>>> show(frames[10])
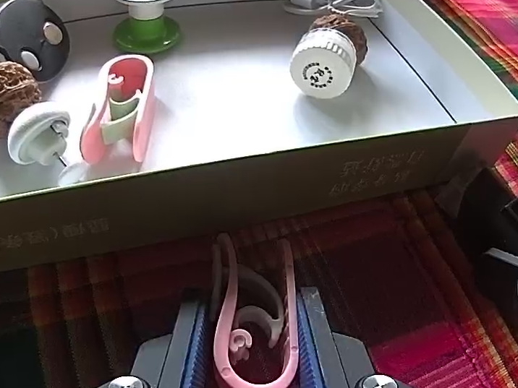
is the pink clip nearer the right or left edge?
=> Left
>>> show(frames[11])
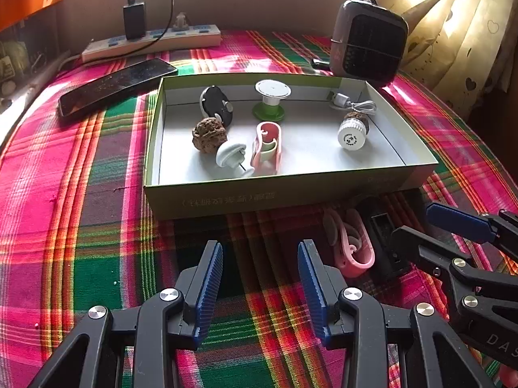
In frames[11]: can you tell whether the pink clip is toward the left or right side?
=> Right
